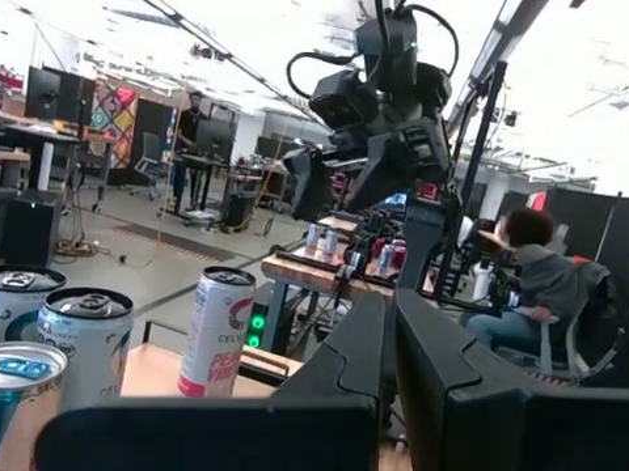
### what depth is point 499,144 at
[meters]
Around 4.902 meters

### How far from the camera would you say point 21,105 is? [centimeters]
Around 380.1 centimeters

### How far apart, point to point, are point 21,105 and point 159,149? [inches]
Around 68.3 inches

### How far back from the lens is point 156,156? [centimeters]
Around 543.5 centimeters

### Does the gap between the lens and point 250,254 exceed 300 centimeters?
Yes

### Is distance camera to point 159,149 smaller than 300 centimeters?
No

